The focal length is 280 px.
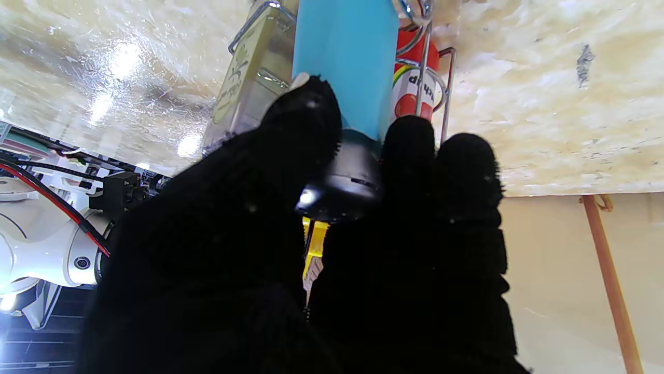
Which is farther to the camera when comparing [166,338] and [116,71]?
[116,71]

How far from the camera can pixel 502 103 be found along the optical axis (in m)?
0.21

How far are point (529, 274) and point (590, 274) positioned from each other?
0.195 ft

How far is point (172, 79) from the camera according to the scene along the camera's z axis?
28.2 cm

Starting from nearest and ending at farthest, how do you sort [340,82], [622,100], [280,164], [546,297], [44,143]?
[280,164] < [340,82] < [622,100] < [546,297] < [44,143]

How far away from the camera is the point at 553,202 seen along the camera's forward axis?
367 millimetres

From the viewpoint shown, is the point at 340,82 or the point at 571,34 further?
the point at 571,34

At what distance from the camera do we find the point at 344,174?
0.344ft

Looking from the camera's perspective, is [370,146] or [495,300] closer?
[495,300]

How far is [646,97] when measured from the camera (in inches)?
6.78

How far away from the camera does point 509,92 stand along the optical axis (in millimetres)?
196

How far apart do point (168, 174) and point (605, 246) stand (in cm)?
87.8

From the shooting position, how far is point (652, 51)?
5.65 inches

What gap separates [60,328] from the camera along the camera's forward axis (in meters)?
3.29

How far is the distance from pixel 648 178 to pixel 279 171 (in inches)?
14.25

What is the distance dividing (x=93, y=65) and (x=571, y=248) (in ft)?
1.90

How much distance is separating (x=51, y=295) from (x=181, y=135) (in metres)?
3.50

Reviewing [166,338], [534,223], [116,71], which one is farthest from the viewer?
[534,223]

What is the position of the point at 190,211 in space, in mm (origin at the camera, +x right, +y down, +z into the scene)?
(-30, 4, 62)

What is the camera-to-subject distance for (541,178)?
0.31 m

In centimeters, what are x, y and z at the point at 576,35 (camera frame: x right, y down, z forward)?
(12.9, -8.2, 14.6)

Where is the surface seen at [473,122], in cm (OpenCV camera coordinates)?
(12.2, -5.8, 23.8)

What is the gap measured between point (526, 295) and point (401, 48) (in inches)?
13.90
